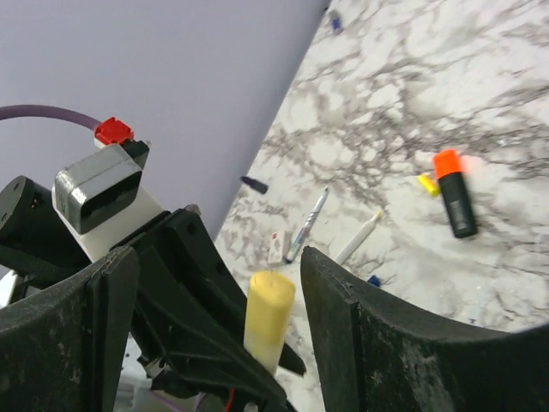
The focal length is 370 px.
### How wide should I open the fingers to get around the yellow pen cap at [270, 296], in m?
Something like 0.022m.

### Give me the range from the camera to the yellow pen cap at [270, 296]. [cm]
Estimated at 18.3cm.

